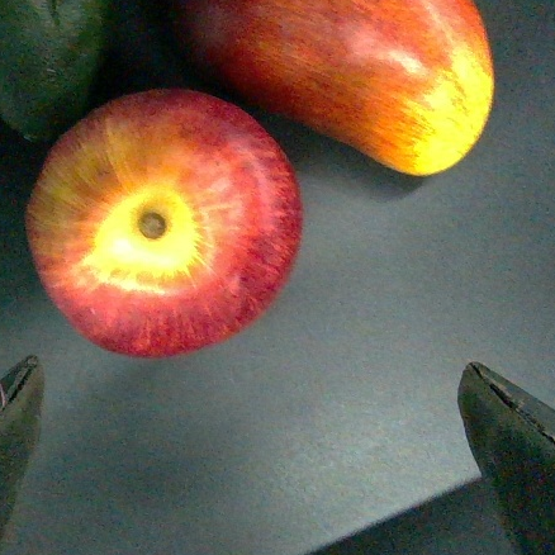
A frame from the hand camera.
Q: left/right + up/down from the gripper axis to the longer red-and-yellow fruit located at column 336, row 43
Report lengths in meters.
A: To center the longer red-and-yellow fruit located at column 336, row 43 on the tool axis, the gripper moves 0.028 m to the right and 0.053 m up.
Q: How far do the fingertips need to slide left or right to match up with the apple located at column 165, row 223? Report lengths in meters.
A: For the apple located at column 165, row 223: 0.019 m to the left.
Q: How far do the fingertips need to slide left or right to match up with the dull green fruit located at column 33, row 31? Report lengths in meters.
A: For the dull green fruit located at column 33, row 31: 0.060 m to the left.
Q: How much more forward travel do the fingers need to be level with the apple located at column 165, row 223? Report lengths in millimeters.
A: Still 42 mm.
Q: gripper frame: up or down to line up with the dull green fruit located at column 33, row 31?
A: In the gripper's own frame, pointing straight at the dull green fruit located at column 33, row 31 requires the gripper to move up.
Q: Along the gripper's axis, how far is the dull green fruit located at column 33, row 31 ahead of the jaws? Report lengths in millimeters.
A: Around 86 mm forward.
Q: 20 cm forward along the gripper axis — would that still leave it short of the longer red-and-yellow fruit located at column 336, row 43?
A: no
